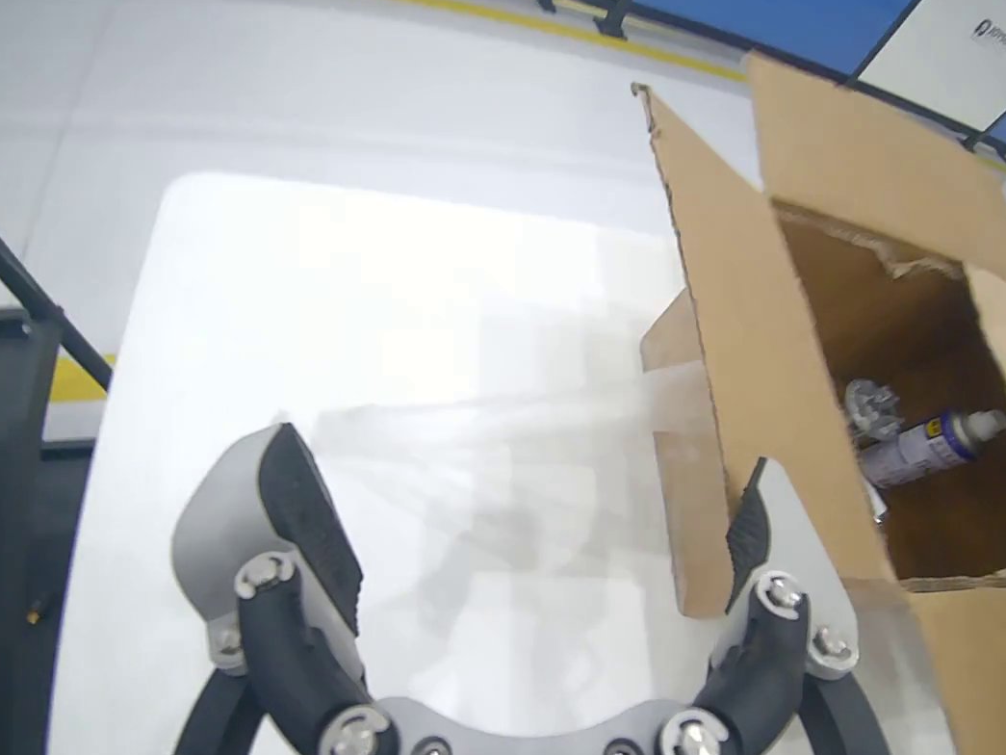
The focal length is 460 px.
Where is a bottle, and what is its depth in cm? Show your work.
Pixel: (949, 438)
Opposite edges: (925, 420), (944, 470)
Apparent size = √((944 - 925)² + (470 - 420)²) = 53 px
Real size ≈ 4.4 cm
Distance from the camera = focal length × real size / apparent size = 460 × 4.4 / 53 = 38.2 cm
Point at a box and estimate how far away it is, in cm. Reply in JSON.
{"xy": [876, 255], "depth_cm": 32.8}
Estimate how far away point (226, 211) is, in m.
0.354
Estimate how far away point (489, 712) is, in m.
0.270
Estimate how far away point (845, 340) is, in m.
0.417
